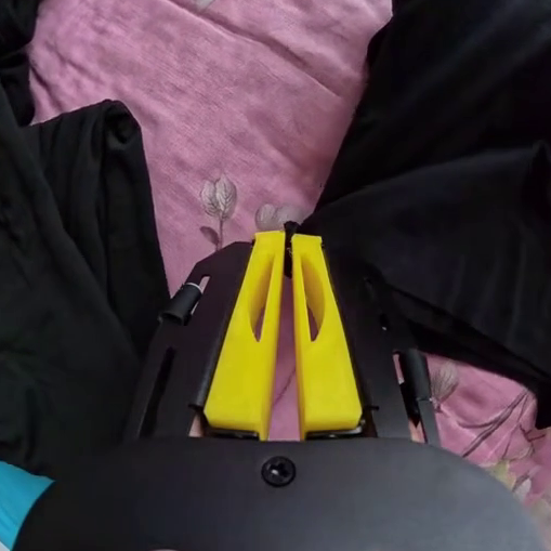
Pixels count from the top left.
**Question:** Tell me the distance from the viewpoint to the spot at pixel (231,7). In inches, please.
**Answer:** The camera is 6.8 inches from the spot at pixel (231,7).

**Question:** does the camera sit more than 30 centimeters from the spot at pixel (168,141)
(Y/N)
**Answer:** N

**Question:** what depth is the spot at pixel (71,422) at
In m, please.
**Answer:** 0.187 meters, roughly.

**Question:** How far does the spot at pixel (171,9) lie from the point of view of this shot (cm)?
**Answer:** It's roughly 17.6 centimeters from the lens.

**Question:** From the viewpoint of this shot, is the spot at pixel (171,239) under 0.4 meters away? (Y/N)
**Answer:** Y

